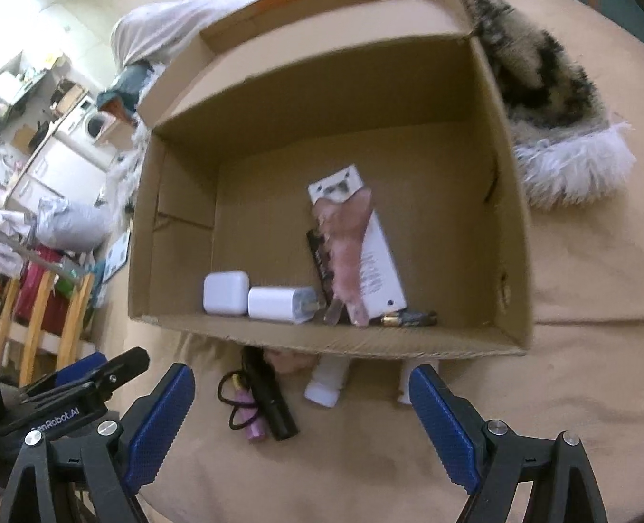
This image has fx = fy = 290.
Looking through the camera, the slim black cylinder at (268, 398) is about 20.9 centimetres away.
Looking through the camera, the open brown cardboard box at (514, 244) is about 12.6 centimetres away.
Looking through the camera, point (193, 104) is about 20.3 centimetres away.
